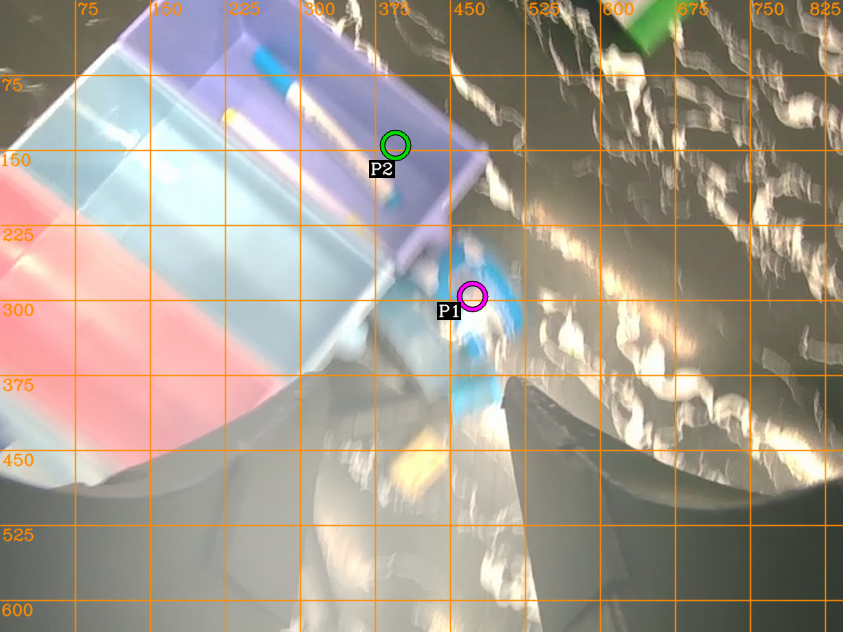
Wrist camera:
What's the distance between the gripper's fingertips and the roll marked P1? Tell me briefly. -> Approximately 12.1 cm.
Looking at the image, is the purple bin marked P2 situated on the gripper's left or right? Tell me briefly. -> Looks like left.
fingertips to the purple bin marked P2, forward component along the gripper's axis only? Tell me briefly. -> Approx. 20.1 cm.
